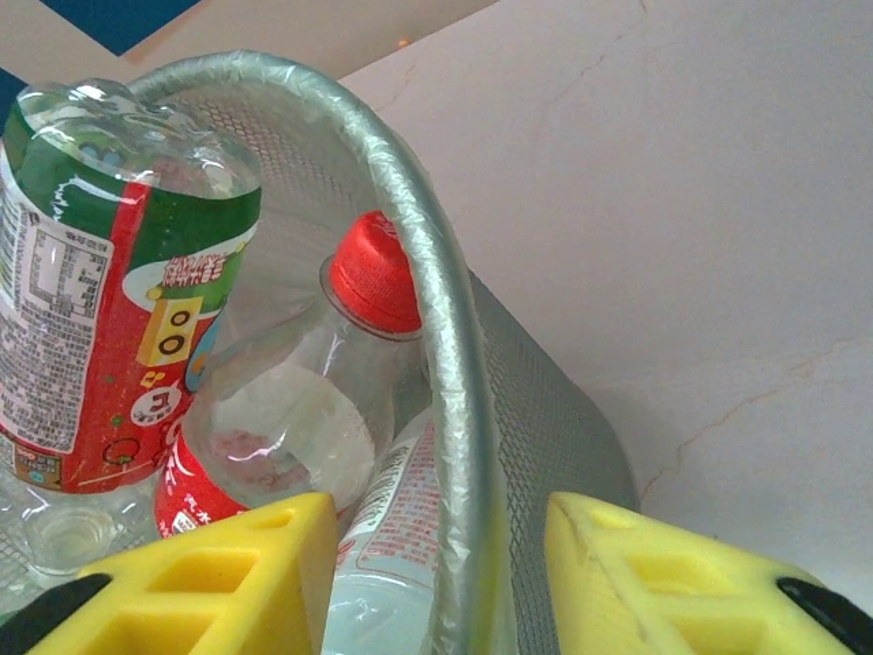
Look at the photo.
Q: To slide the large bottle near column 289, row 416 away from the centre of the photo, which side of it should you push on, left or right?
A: Right
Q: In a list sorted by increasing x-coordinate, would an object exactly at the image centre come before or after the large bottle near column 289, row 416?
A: After
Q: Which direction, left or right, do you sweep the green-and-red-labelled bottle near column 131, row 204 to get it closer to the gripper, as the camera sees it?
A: Right
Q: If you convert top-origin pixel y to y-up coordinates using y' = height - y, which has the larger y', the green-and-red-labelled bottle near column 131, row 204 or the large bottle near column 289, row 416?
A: The green-and-red-labelled bottle
